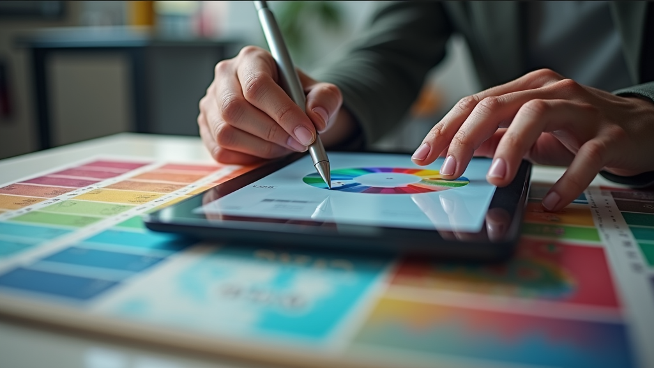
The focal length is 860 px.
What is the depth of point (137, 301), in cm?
42.6
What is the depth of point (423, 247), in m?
0.465
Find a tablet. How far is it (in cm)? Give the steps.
Position in the image: (358, 207)
Endpoints: (146, 214), (523, 207)
Apparent size = √((523 - 146)² + (214 - 207)²) = 377 px
True size ≈ 23.0 cm
Depth = focal length × true size / apparent size = 860 × 23.0 / 377 = 52.5 cm
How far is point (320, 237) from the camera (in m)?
0.476
